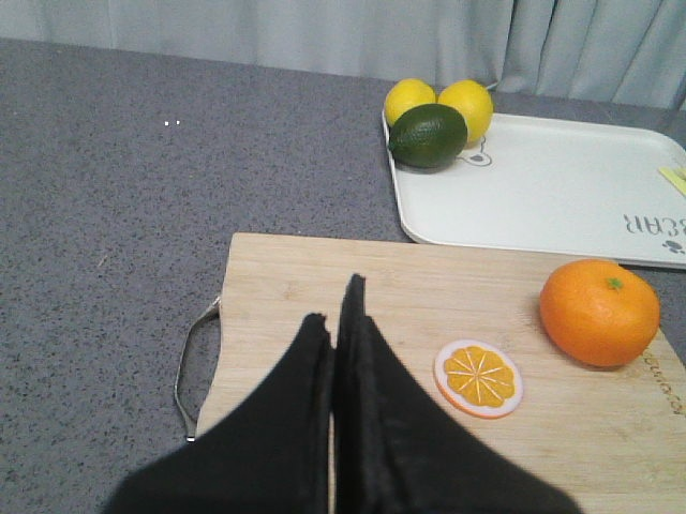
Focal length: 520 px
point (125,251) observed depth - 41.0 centimetres
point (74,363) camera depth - 32.9 centimetres
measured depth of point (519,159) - 60.3 centimetres
